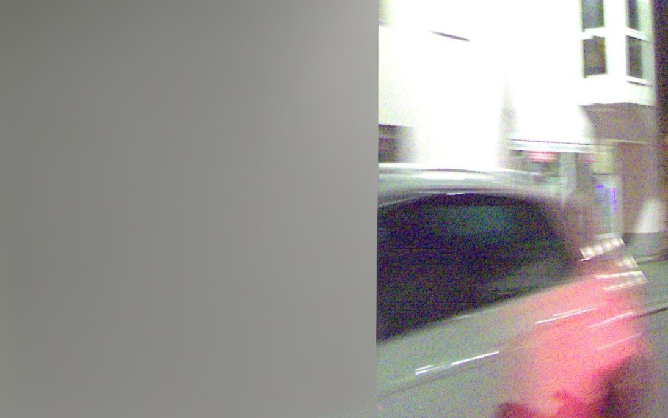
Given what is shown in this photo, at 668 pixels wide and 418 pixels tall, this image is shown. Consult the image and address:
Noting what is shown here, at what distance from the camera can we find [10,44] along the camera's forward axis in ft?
18.0

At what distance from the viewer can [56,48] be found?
571cm

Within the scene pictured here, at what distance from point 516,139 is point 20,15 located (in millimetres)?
7323

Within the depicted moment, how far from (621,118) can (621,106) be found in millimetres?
231

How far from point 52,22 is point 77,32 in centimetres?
23

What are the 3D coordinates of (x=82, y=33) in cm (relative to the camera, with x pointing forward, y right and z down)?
(584, -244, -164)

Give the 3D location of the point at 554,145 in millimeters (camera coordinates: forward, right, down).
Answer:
(10473, 3852, -1066)

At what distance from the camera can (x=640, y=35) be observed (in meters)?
11.1

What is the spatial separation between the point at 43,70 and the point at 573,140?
344 inches

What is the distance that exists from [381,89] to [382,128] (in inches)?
20.3

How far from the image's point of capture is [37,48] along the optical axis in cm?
562

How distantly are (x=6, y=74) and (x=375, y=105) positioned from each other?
14.3 feet

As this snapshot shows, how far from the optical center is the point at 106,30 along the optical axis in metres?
5.98

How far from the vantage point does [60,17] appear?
5741mm

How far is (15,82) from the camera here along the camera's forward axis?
5.51 meters

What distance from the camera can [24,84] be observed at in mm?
5560

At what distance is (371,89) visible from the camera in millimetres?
8017

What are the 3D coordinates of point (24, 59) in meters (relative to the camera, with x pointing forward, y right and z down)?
(5.55, -2.83, -1.32)
